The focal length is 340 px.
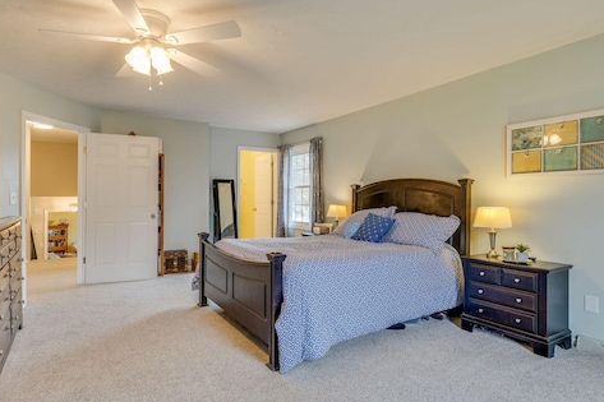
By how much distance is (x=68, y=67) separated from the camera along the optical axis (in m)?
3.20

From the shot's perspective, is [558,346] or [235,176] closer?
[558,346]

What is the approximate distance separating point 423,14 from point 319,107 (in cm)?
250

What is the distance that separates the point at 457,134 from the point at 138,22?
10.9 feet

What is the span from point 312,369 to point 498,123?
9.65 feet

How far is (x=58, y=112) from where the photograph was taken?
4.04 m

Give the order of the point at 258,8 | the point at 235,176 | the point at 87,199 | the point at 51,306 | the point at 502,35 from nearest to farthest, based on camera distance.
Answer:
the point at 258,8
the point at 502,35
the point at 51,306
the point at 87,199
the point at 235,176

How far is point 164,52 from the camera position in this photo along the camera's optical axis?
2.48 meters

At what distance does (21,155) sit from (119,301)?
198 centimetres

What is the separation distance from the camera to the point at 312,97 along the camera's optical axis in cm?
444

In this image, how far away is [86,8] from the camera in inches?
87.1

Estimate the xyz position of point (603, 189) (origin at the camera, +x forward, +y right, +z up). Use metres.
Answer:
(2.99, 2.35, 0.09)

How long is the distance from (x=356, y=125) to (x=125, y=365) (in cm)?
418

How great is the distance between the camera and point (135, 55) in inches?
96.3

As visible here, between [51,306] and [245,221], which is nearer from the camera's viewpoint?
[51,306]

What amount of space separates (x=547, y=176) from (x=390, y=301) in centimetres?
179

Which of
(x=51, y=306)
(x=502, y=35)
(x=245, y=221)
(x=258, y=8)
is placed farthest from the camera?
(x=245, y=221)

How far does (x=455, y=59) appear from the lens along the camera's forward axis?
133 inches

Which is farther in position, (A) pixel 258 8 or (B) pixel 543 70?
(B) pixel 543 70

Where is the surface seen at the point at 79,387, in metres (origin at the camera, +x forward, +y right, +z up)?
(2.07, -1.44, -1.20)

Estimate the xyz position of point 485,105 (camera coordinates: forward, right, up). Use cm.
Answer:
(372, 183, 97)

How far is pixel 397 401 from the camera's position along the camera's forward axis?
2151 millimetres

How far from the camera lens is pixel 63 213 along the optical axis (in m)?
6.94
